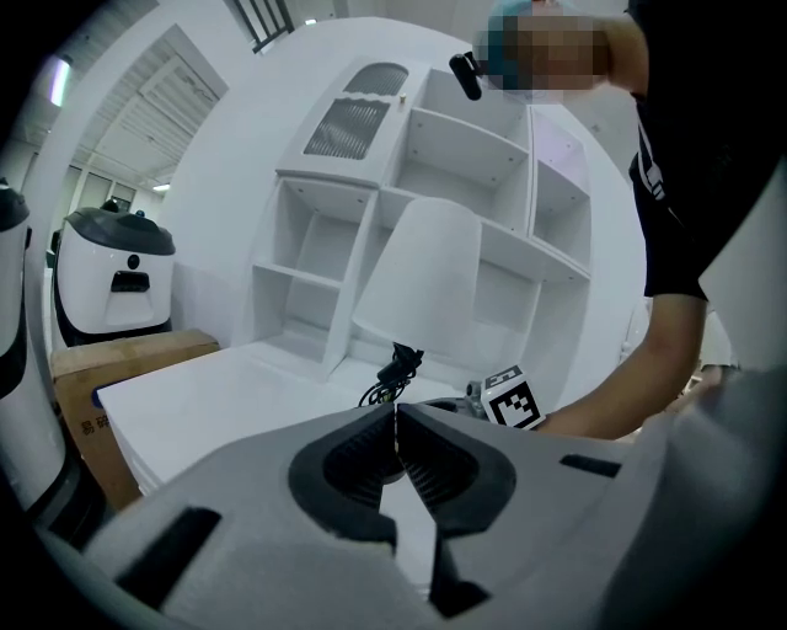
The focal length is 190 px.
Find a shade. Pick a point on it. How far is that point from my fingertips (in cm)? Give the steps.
Where the fingertips would meet: pixel (407, 400), depth ≈ 11.0 cm
Shade: pixel (432, 276), depth ≈ 18.2 cm
Forward = object depth - fingertip depth = 18.2 - 11.0 = 7.2 cm
Right of the fingertips ≈ 2.9 cm
Down from the fingertips ≈ -9.2 cm
Total distance = sqrt(forward^2 + right^2 + down^2) = sqrt(7.2^2 + 2.9^2 + (-9.2)^2) = 12.0 cm
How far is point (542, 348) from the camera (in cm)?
58.6
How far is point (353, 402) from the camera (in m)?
0.403
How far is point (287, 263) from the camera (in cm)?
56.0
